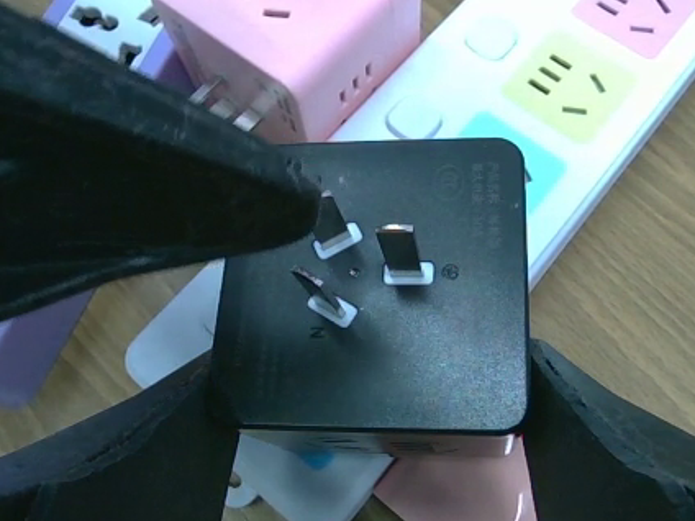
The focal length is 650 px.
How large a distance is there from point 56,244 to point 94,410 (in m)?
0.144

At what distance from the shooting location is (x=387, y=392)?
11.7 centimetres

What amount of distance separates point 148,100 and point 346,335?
6.3cm

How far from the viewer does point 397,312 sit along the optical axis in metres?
0.122

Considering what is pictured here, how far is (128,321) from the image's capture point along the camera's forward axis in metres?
0.223

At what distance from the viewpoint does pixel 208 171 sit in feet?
0.255

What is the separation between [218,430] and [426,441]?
0.136 feet

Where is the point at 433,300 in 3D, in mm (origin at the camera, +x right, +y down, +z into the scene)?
(16, 8, 122)

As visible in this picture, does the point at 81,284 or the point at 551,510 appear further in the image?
the point at 551,510

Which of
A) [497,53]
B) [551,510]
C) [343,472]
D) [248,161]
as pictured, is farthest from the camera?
[497,53]

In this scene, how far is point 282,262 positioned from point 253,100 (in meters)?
0.094

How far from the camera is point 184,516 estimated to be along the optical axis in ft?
0.366

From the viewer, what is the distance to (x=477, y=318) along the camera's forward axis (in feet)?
0.391

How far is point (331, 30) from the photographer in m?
0.187

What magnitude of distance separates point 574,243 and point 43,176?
0.183 m

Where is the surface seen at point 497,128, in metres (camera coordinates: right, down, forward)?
(0.048, -0.042, 0.204)

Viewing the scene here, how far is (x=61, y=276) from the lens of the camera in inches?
3.51

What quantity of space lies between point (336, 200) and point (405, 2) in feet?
0.315

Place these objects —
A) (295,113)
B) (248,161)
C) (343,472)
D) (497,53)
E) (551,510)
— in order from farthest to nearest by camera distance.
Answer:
(497,53)
(295,113)
(343,472)
(551,510)
(248,161)

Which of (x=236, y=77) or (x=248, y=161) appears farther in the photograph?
(x=236, y=77)

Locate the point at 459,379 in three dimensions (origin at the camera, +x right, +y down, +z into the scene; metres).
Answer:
(0.020, 0.021, 0.116)

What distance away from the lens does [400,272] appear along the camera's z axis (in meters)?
0.122

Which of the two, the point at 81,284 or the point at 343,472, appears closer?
the point at 81,284
